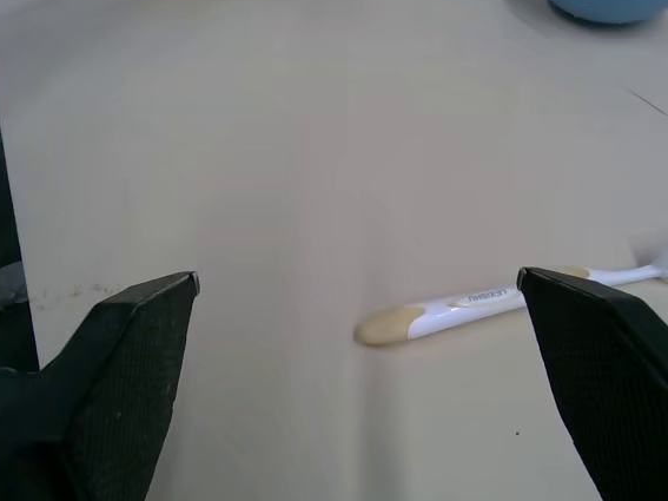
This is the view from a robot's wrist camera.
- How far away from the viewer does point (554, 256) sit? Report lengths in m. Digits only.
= 0.243
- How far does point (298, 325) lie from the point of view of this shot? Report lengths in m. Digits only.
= 0.230
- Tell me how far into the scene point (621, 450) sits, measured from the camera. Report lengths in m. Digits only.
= 0.067
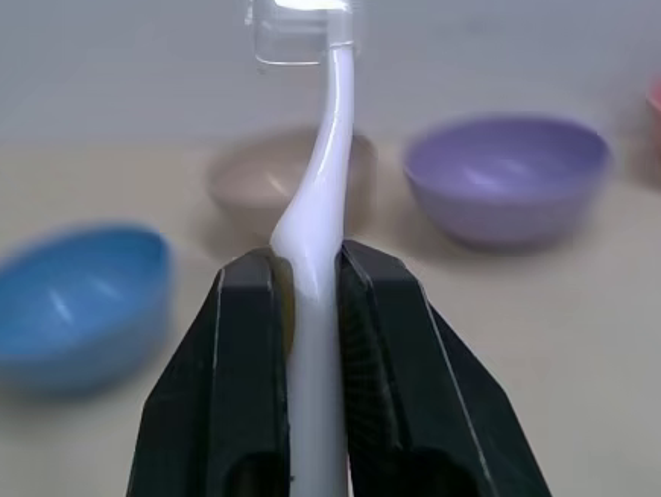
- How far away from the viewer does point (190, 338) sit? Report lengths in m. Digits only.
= 0.071
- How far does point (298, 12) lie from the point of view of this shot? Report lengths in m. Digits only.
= 0.131
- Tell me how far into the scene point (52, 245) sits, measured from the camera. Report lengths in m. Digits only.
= 0.400
